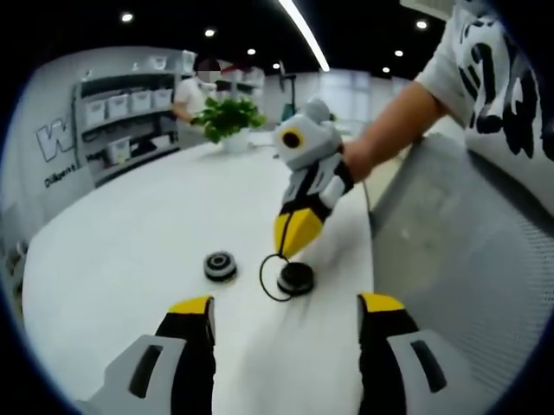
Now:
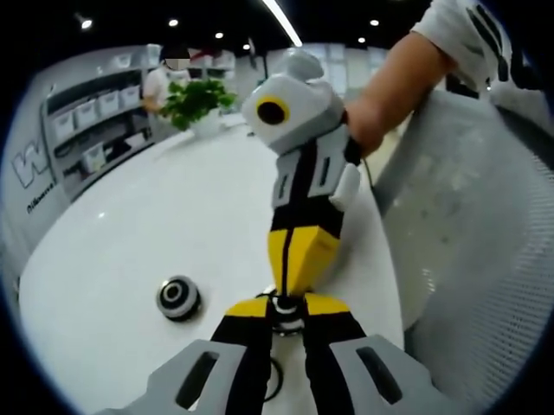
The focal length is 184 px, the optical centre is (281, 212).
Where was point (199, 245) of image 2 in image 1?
[235, 236]
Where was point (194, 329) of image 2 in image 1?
[229, 287]
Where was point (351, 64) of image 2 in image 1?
[374, 92]
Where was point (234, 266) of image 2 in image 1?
[261, 251]
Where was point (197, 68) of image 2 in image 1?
[228, 81]
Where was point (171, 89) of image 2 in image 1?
[208, 103]
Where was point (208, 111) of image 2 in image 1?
[239, 129]
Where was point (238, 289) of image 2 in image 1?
[263, 265]
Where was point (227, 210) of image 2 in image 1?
[257, 215]
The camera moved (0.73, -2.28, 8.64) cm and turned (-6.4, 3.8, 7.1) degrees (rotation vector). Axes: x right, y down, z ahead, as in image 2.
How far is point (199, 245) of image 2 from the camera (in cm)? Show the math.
Match in image 1: (235, 236)
Lens distortion: too large to triangulate
Depth by eye: about 20.1 cm
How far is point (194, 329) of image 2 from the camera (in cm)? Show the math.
Match in image 1: (229, 287)
Lens distortion: too large to triangulate
Depth by eye: about 11.9 cm
